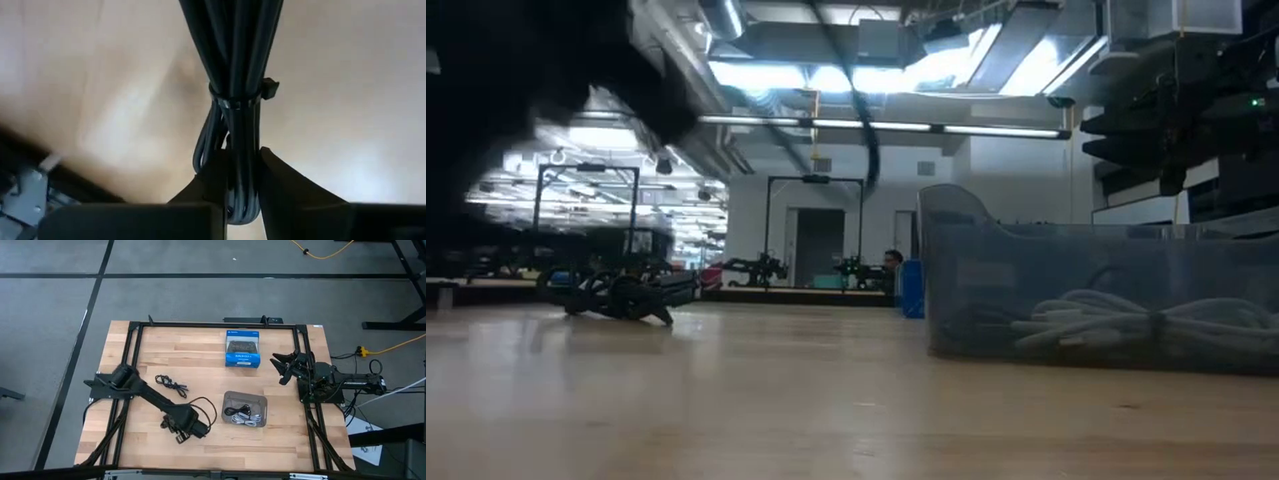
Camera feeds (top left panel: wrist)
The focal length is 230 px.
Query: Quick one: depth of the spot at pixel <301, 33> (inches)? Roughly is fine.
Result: 4 inches
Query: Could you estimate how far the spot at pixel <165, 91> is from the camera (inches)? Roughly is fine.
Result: 6 inches
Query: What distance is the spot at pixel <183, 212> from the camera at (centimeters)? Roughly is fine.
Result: 4 centimeters
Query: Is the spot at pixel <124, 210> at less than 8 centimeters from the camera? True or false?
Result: True
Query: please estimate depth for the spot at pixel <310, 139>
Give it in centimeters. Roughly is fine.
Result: 15 centimeters
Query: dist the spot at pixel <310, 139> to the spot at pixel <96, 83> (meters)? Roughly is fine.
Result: 0.15 meters
